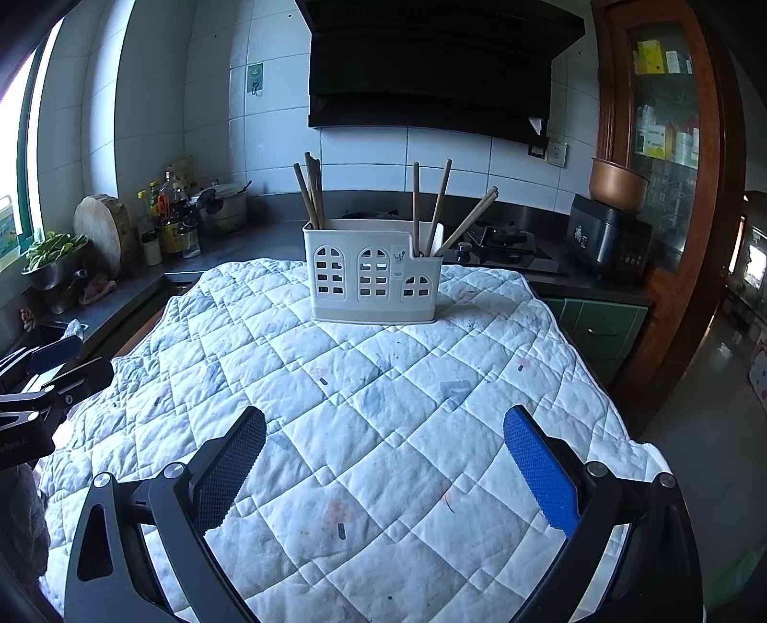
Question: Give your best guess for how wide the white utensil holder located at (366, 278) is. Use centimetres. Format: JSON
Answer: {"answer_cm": 18.6}

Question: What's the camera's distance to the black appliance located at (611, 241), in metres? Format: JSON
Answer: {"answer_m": 0.676}

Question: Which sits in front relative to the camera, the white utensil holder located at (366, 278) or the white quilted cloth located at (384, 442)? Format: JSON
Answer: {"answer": "white quilted cloth"}

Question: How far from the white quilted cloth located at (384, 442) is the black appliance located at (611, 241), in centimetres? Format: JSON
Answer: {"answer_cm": 89.0}

